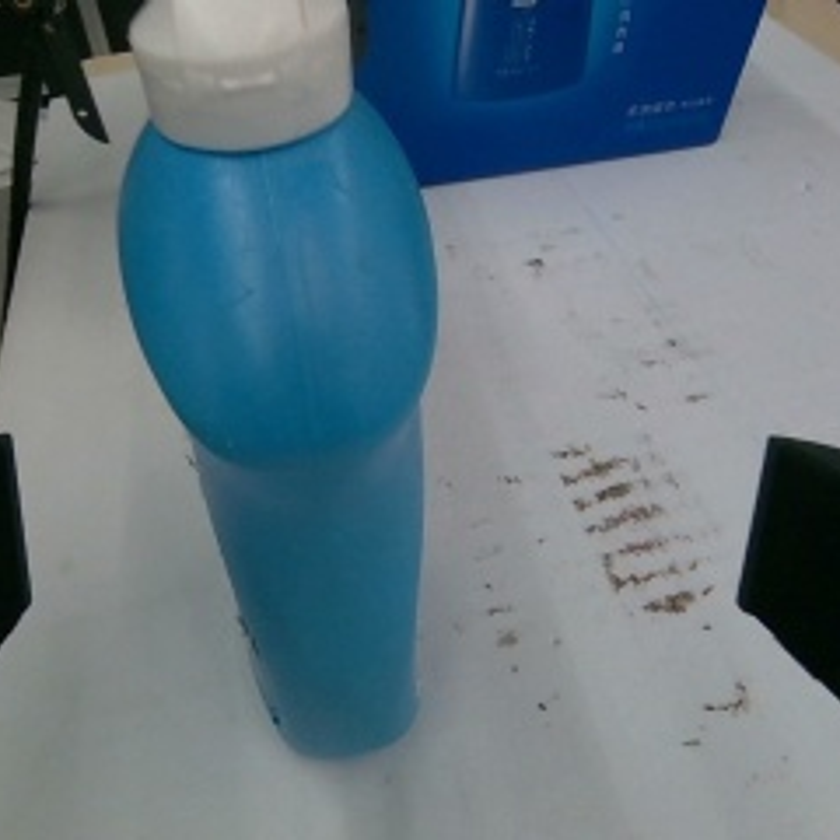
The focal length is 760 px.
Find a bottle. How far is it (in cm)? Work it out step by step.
Position in the image: (288, 404)
Edges: (159, 379), (425, 379)
Span in the image = 425 - 159 = 266 px
True span ≈ 4.1 cm
Depth = focal length * true span / span in the image = 760 * 4.1 / 266 = 11.7 cm
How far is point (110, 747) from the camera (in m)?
0.231
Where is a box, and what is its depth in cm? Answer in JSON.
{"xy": [547, 68], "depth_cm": 37.6}
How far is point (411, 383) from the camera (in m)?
0.118
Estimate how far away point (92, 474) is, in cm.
30.5
